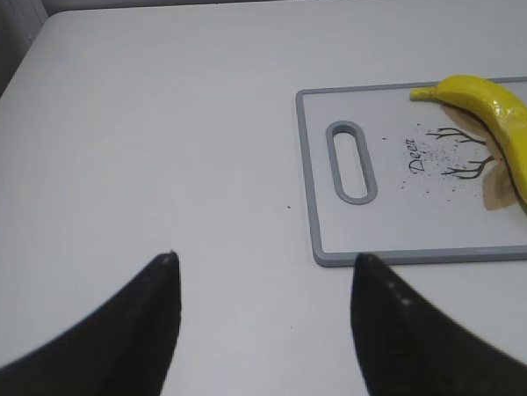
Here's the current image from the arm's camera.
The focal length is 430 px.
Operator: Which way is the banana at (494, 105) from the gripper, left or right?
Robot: right
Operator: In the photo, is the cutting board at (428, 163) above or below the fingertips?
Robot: above
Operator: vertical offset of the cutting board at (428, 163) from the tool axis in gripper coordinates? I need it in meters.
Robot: down 0.072 m
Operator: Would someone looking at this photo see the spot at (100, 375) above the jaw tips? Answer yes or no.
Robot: no
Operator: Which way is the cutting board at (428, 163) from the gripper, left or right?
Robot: right
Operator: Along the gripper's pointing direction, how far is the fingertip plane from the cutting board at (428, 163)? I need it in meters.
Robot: roughly 0.313 m
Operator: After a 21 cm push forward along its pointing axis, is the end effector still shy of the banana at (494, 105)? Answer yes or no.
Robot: yes
